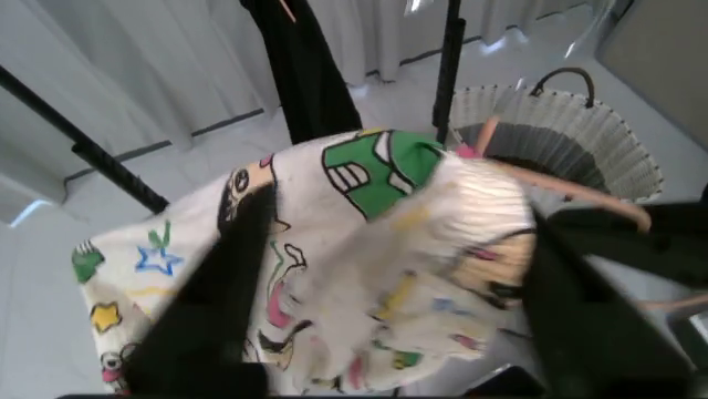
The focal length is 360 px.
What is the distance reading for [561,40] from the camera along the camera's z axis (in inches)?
65.47

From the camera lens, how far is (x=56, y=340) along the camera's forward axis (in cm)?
121.7

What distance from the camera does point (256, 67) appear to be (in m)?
1.410

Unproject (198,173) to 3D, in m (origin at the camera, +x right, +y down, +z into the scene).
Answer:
(-0.638, -0.116, 1.494)

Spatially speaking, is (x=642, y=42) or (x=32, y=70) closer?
(x=32, y=70)

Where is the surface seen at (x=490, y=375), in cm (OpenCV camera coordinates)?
(32.0, 40.1, 83.0)

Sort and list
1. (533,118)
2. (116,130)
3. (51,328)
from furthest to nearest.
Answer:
(116,130), (51,328), (533,118)

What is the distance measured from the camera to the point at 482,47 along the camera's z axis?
1680 millimetres

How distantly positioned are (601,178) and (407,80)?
3.000 ft

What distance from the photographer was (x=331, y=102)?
2.098 feet

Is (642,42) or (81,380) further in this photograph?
(642,42)

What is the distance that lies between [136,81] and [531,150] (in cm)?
137.7

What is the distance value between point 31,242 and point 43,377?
1.774 ft

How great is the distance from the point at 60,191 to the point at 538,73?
2.097 metres

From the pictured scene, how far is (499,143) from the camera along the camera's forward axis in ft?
3.741

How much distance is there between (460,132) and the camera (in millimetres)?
1101

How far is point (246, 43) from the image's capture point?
1323 millimetres

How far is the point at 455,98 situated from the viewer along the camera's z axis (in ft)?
3.255

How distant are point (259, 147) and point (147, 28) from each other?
56.7 centimetres

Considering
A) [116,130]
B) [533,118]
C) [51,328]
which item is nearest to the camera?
[533,118]

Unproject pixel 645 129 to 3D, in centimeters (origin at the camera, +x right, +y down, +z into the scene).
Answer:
(113.6, -28.0, 138.7)

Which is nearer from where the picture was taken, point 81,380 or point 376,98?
point 81,380

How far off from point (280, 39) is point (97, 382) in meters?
1.217
